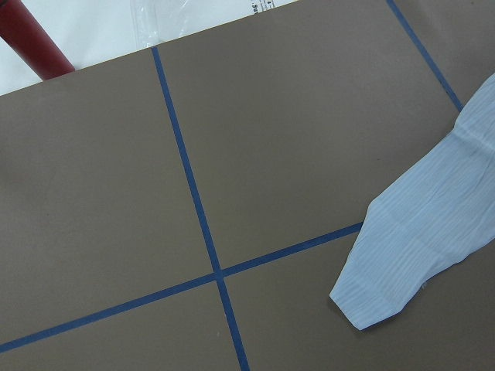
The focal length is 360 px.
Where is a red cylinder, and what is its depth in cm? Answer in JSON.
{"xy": [21, 31], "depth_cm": 60.0}
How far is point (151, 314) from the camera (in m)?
0.46
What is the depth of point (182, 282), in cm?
46.6
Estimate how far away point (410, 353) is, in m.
0.41
